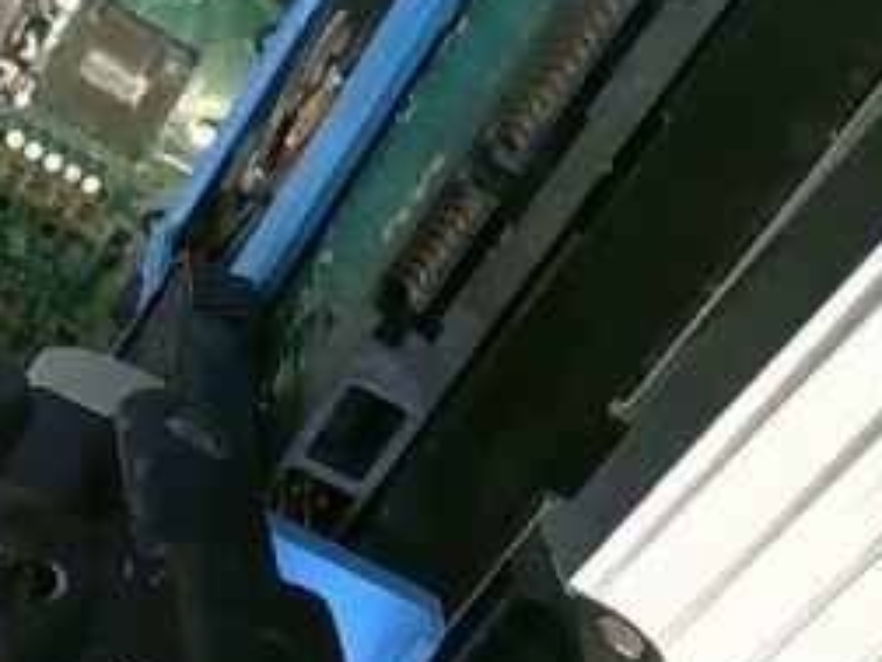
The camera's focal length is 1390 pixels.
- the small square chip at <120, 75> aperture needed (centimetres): 4.2
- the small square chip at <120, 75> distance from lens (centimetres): 45.7
